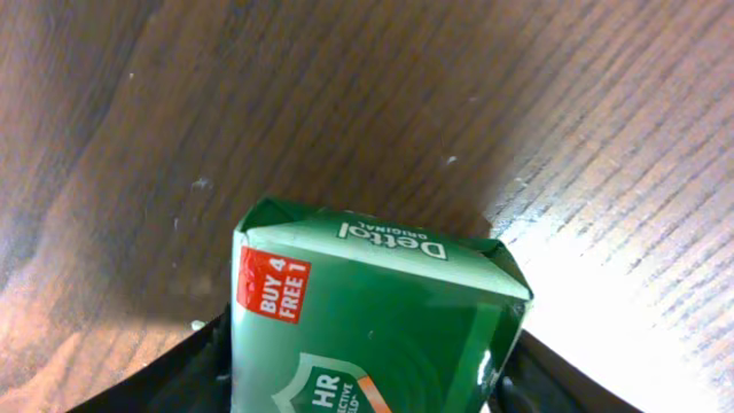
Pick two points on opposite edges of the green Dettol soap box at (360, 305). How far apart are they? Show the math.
True size ~ 5.3 cm
Edges: (232, 305), (529, 305)
Apparent size = 529 - 232 = 297 px
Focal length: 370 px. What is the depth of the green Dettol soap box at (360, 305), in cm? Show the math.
Distance from the camera = focal length * true size / apparent size = 370 * 5.3 / 297 = 6.6 cm
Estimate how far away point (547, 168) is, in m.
0.082
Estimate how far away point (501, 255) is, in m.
0.080
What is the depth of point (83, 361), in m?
0.109
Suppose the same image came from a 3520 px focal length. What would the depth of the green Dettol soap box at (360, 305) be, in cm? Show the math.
Distance from the camera = focal length * true size / apparent size = 3520 * 5.3 / 297 = 62.8 cm
